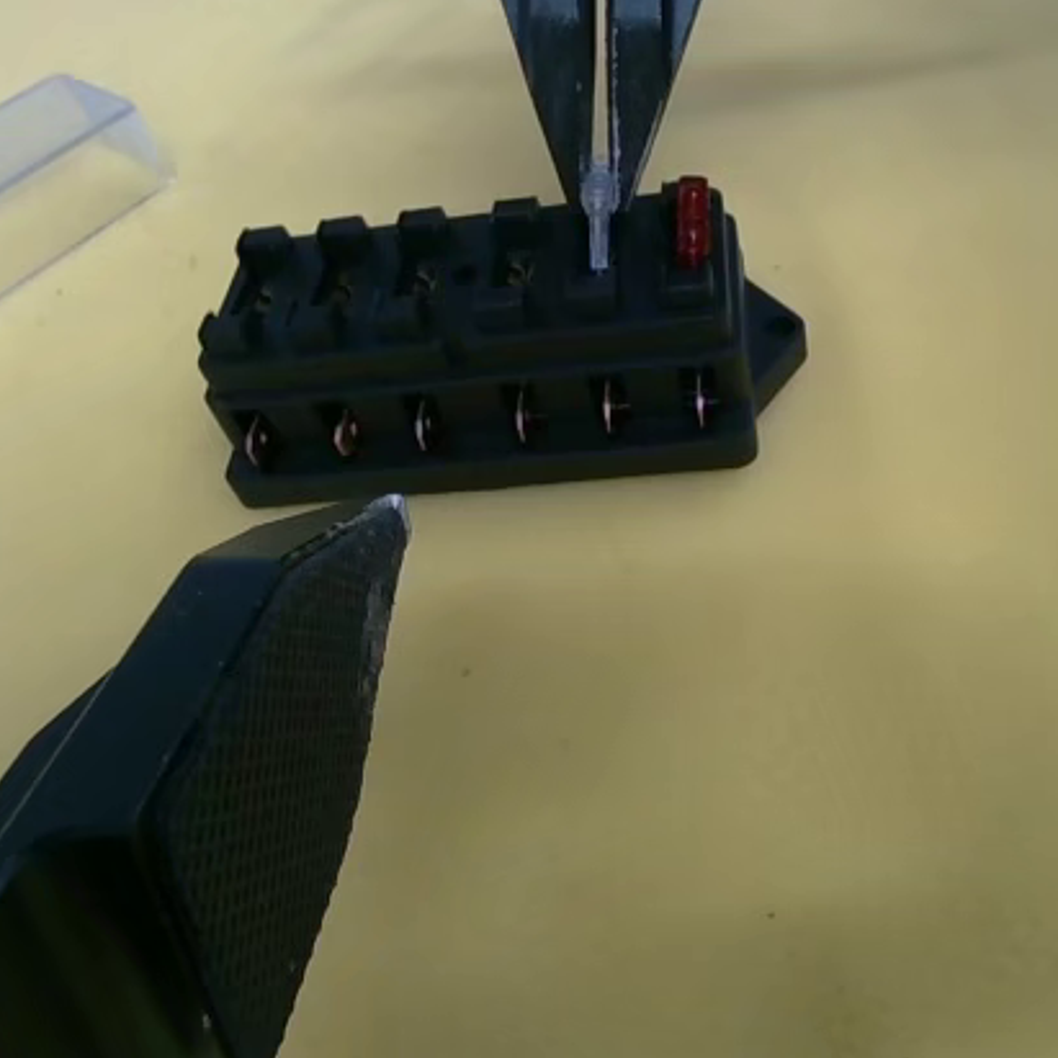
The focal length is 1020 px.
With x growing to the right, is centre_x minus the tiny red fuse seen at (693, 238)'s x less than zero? Yes
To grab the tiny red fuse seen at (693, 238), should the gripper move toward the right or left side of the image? Right
